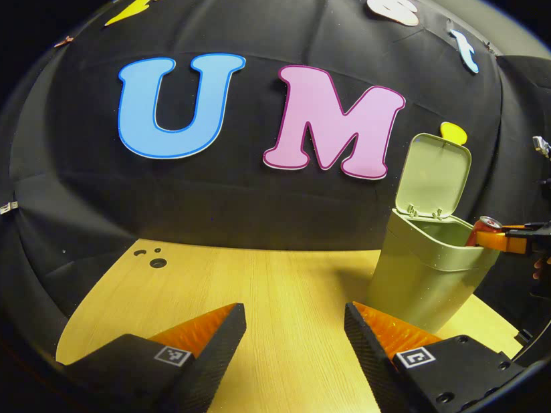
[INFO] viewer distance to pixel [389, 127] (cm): 48
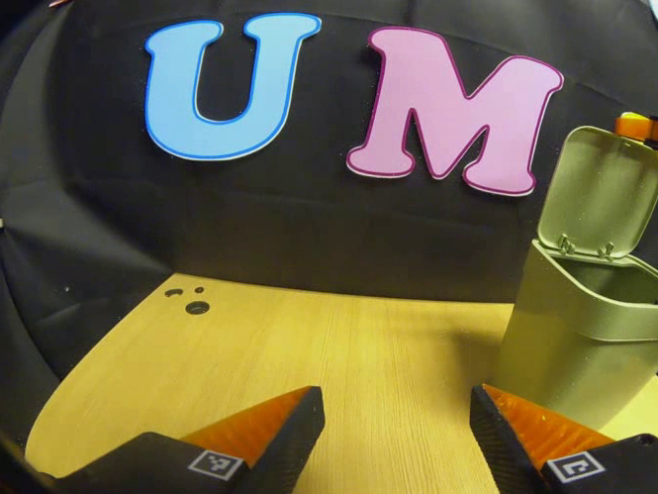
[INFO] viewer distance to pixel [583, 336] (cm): 22
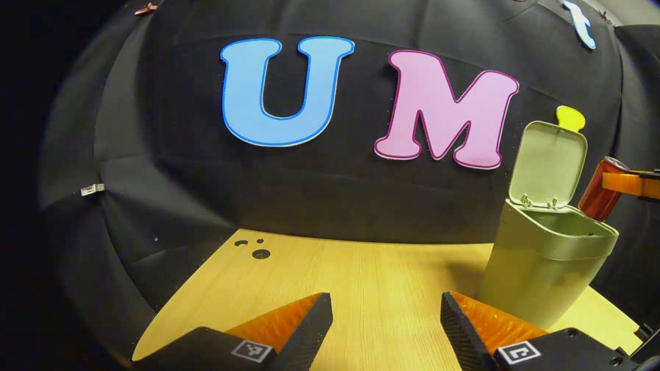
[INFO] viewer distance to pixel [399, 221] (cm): 63
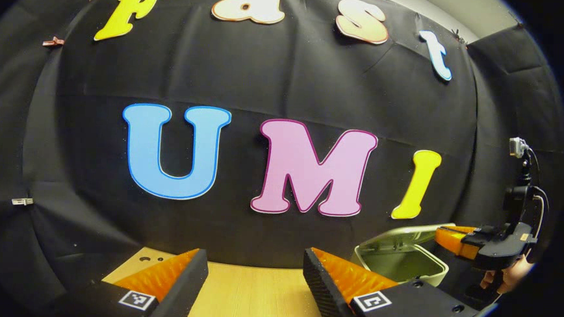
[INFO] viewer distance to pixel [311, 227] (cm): 61
